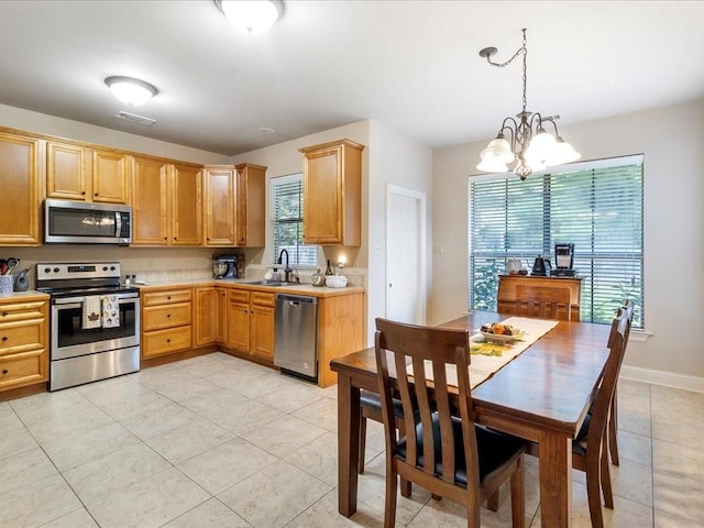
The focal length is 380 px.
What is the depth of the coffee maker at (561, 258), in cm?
378.1
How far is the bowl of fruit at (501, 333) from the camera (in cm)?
219.5
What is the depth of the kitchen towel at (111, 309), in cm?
373.2
